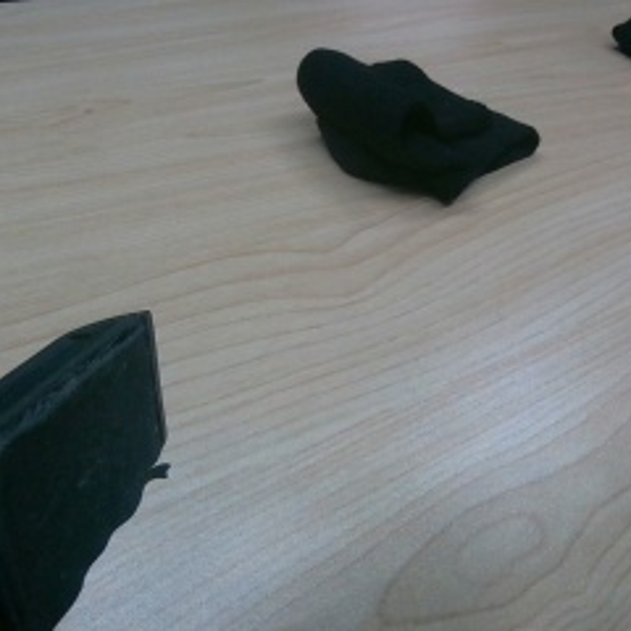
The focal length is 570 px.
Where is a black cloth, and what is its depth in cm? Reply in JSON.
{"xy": [416, 138], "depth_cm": 23.3}
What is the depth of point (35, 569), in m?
0.06
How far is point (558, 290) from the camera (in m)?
0.20
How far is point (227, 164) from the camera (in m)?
0.26
